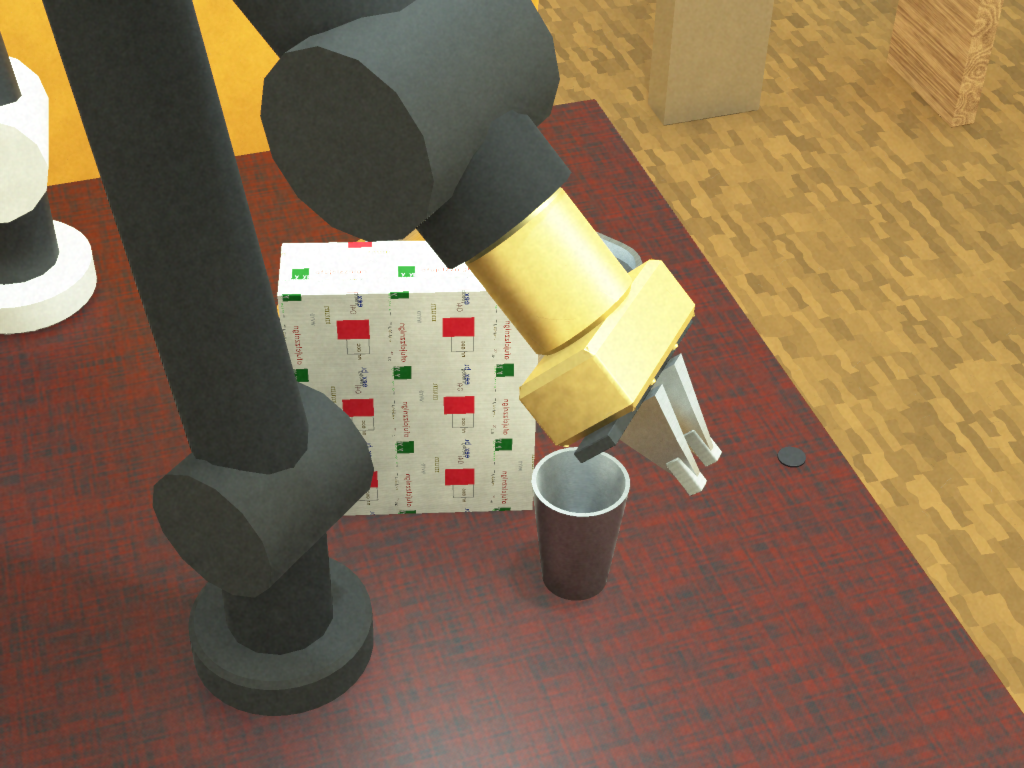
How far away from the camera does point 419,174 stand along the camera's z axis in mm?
655

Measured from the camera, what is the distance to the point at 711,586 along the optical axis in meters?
1.117

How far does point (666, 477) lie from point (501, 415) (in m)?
0.164

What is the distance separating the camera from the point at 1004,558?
216.1 cm

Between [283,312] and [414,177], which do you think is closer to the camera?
[414,177]

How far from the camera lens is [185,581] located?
111.2cm

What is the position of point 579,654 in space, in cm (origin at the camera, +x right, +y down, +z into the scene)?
(4.6, 18.4, 106.9)

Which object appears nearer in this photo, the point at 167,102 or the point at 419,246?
the point at 167,102

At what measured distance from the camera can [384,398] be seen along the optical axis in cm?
108.8

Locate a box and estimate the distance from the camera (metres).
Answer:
[413,373], 1.075 metres

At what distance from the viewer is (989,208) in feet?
9.169

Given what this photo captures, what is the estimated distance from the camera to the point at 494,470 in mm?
1140

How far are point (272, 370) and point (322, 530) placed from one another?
0.118 m

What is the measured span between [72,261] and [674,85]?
5.866 ft

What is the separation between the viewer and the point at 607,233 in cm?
143.6

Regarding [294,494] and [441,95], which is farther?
[294,494]

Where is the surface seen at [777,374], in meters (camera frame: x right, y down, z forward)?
(0.218, -0.008, 1.292)

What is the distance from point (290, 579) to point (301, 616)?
0.037m
